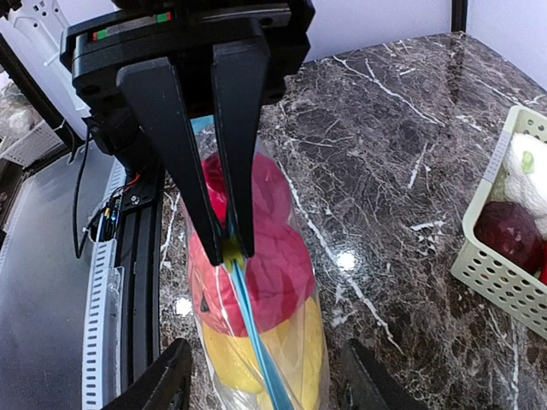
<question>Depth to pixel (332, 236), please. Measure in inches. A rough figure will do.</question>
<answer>About 12 in.</answer>
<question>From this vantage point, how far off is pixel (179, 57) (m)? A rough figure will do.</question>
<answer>About 0.09 m from the camera.</answer>
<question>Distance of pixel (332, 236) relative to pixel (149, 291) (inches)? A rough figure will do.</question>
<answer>approx 9 in</answer>
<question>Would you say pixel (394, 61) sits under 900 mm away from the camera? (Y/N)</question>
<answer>Y</answer>
